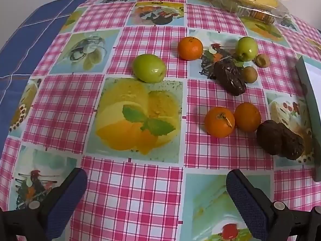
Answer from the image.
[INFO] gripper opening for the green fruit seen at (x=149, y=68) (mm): 45
